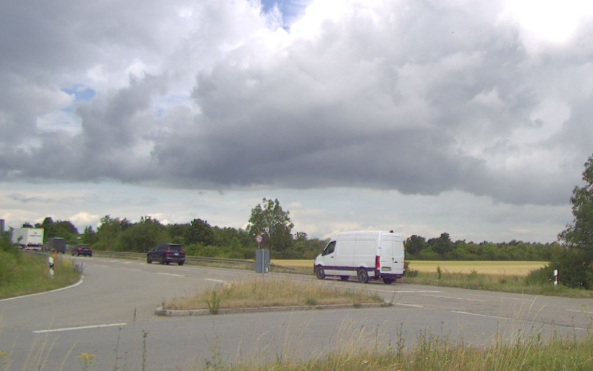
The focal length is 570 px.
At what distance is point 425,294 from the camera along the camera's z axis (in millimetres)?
17254

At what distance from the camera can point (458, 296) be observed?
17.1 m

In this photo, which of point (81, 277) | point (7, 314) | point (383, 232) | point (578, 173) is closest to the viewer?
point (7, 314)

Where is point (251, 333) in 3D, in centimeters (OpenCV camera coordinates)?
(-72, 229, 919)

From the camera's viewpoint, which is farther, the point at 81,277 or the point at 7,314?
the point at 81,277

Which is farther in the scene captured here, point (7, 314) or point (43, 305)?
point (43, 305)

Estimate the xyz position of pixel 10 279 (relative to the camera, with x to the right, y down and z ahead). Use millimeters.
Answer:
(-10020, 3216, 20932)

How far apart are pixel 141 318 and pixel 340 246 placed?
19.9 m

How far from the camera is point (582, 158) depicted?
31.1m

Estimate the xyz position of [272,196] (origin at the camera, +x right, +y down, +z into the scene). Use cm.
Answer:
(-233, 110, 5718)

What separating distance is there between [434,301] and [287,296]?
4162mm

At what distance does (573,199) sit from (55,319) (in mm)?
29485

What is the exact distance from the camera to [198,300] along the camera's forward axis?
1259 centimetres

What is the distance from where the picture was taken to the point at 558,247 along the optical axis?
31.5 m

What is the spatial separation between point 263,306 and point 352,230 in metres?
17.4

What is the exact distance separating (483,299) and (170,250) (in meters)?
36.8

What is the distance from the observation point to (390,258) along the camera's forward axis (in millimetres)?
27515

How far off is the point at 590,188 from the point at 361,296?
20234 millimetres

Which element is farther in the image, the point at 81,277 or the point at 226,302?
the point at 81,277

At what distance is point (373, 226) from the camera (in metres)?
28.7

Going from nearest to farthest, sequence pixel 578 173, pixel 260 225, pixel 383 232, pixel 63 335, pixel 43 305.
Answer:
pixel 63 335 → pixel 43 305 → pixel 383 232 → pixel 578 173 → pixel 260 225

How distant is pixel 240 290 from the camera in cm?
1397

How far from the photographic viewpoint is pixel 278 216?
5633cm
